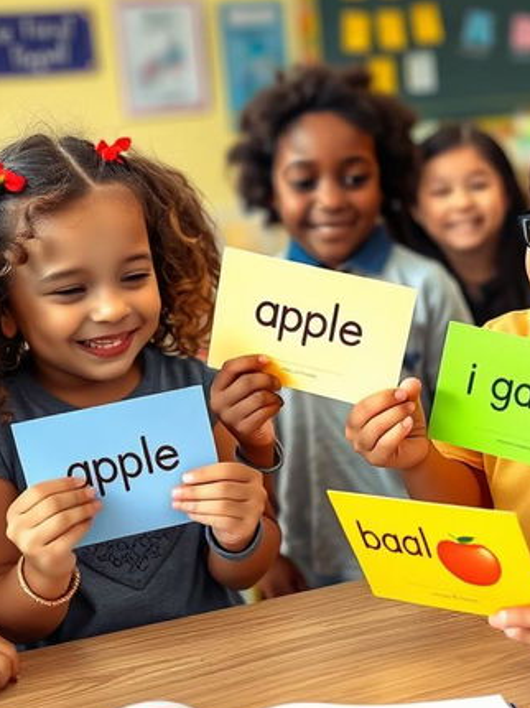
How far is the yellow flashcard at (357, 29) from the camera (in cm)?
482.4
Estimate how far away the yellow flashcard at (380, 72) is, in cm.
490.6
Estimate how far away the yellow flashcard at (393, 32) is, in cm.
487.9
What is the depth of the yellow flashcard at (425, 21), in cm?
492.6
